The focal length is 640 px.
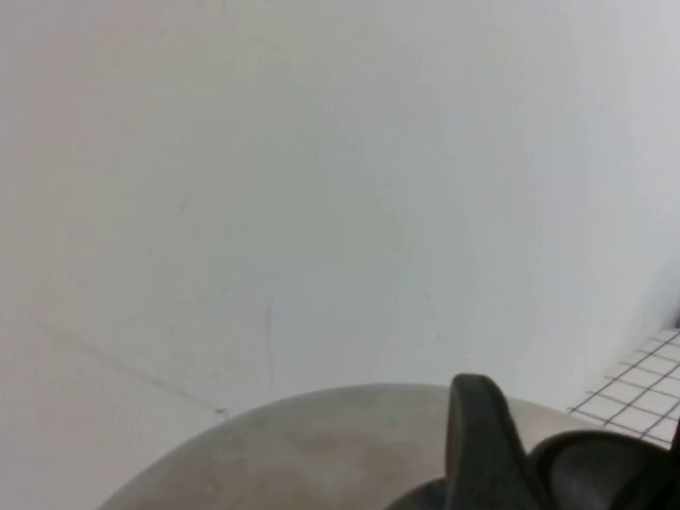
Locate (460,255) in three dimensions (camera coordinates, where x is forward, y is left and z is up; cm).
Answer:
(50.6, -9.8, 0.6)

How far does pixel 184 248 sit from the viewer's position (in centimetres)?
33.9

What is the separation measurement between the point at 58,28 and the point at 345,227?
20.1 cm

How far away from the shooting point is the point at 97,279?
1.023 ft

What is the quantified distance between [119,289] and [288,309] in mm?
111

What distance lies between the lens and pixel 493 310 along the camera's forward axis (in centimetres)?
55.9

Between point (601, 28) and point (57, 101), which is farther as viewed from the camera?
point (601, 28)

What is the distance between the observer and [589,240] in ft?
2.125

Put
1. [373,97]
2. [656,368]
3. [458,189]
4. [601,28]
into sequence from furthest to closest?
[656,368] → [601,28] → [458,189] → [373,97]

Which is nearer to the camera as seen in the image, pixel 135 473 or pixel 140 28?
pixel 140 28

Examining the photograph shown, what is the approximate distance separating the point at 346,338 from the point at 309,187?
11.4cm

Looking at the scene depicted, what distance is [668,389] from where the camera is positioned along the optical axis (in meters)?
0.741

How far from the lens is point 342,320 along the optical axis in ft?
1.420

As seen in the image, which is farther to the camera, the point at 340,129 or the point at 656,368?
the point at 656,368

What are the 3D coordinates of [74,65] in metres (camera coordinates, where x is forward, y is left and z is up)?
(0.284, 0.114, 0.087)

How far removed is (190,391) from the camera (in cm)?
36.4

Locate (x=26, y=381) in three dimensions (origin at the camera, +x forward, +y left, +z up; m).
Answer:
(0.301, 0.144, -0.055)

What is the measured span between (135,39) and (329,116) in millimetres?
123

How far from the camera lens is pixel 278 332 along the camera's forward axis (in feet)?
1.301

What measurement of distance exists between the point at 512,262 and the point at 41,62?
40.8 centimetres

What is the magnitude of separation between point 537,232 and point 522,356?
0.123 meters

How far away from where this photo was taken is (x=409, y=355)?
1.618 ft

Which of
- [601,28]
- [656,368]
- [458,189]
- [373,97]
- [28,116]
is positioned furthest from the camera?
[656,368]
